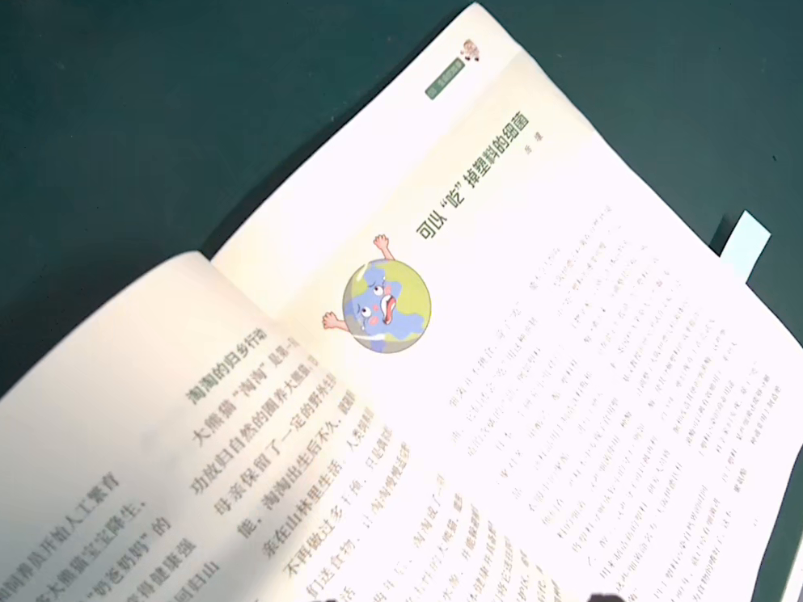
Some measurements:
Input: Which side should I shove the sticky note at (747,239) from, right or left, so it slides out of the frame across the more distant side edge?
Output: right
Input: After a vertical cut through the gripper's center, which piece, left or right, should I keep to hold on to the sticky note at (747,239)?
Output: right
